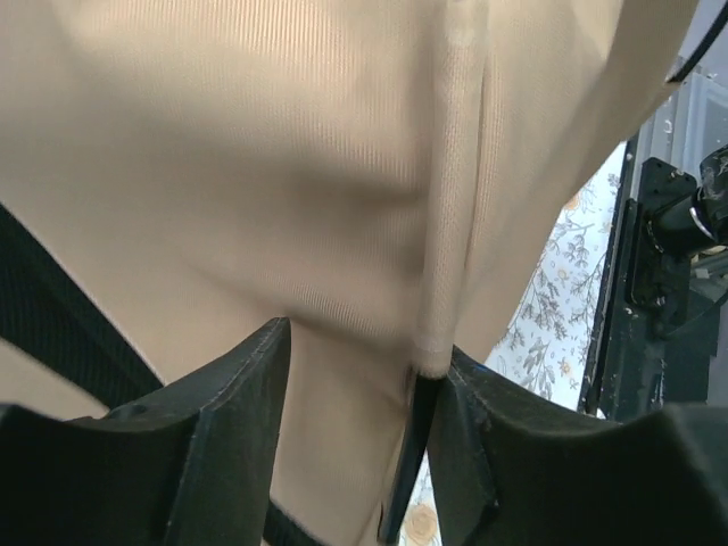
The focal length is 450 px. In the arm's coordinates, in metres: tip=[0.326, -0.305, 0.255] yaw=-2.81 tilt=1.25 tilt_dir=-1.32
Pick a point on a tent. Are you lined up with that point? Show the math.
Tent: pixel (284, 171)
Spot straight below the gripper: (350, 331)
Gap right in the image ~ -0.026 m
Gap up in the image ~ 0.031 m
Image right, in the arm's axes = (cos(yaw), sin(yaw)) = (cos(-2.81), sin(-2.81)) = (-0.946, -0.326)
Image up, in the arm's axes = (-sin(yaw), cos(yaw)) = (0.326, -0.946)
Move = gap right * image right + gap up * image up = -0.026 * (-0.946, -0.326) + 0.031 * (0.326, -0.946) = (0.035, -0.021) m
Target = tip + move = (0.326, -0.305) + (0.035, -0.021) = (0.361, -0.326) m
Distance to move = sqrt(0.035**2 + (-0.021)**2) = 0.041 m
Lined up (within 0.02 m)? 0.041 >= 0.02, so no
